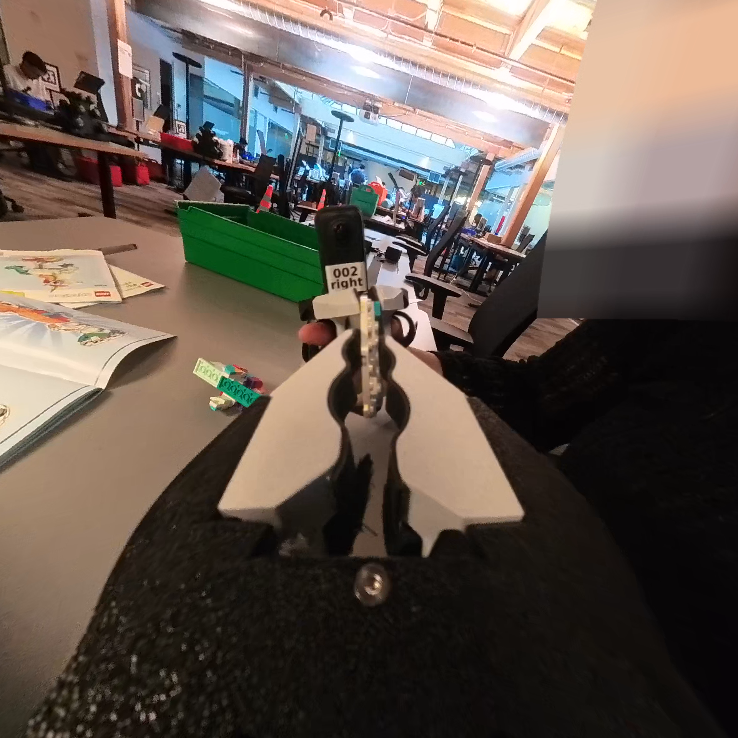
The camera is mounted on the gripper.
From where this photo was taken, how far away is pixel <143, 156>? About 282 centimeters
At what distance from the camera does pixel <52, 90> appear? About 370 centimeters
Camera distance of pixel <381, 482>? About 27 centimeters
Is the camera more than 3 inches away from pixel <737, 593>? Yes
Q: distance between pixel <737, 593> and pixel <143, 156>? About 404 centimeters
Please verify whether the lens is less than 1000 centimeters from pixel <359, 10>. Yes
